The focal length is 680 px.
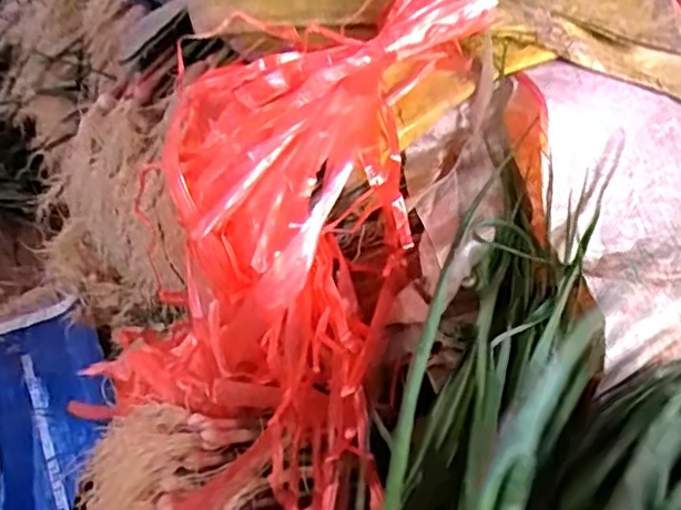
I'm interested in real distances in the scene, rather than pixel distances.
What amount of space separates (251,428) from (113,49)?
42.8 centimetres

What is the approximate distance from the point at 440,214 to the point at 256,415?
0.205 m

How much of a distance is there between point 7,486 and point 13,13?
1.928 ft

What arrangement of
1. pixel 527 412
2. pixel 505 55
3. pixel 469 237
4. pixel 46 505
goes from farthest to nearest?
pixel 46 505, pixel 505 55, pixel 469 237, pixel 527 412

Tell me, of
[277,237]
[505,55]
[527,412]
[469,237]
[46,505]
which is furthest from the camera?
[46,505]

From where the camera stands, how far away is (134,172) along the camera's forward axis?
1.884 feet

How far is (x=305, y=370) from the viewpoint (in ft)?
1.508

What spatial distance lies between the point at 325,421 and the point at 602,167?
1.032 feet

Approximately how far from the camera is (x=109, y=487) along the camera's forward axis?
1.481 ft

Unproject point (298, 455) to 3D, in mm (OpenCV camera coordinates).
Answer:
(-27, 134, 456)

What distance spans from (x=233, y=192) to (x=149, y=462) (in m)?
0.184

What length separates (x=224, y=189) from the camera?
17.75 inches

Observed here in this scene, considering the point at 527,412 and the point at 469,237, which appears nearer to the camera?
the point at 527,412

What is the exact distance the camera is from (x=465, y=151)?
1.853 feet

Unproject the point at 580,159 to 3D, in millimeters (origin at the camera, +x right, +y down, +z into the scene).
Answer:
(198, -79, 550)

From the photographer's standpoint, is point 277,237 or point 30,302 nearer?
point 277,237

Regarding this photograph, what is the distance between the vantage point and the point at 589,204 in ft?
1.726

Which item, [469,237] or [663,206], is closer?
[469,237]

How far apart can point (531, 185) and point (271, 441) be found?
278mm

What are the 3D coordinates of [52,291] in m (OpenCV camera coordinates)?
(-0.444, 0.056, 1.086)

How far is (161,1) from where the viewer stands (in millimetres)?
662

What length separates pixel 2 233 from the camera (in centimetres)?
116.5

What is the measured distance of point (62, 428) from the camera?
83.6 centimetres
